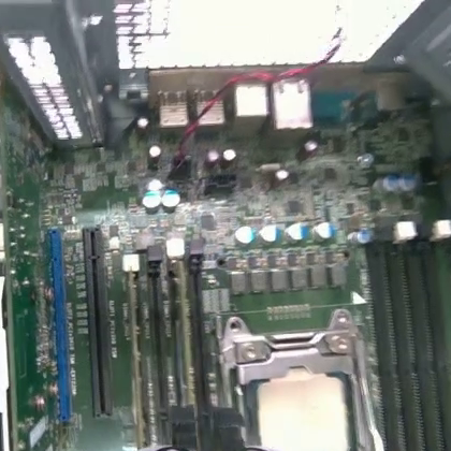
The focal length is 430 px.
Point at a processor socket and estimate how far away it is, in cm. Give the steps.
Location: (293, 397)
Edge pixels: (233, 399), (368, 389)
Span in pixels = √((368 - 233)² + (399 - 389)²) = 135 px
True span ≈ 6.9 cm
Depth = focal length × true span / span in pixels = 430 × 6.9 / 135 = 22.0 cm
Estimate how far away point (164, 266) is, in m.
0.211
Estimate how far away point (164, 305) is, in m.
0.212
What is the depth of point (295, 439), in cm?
20.7
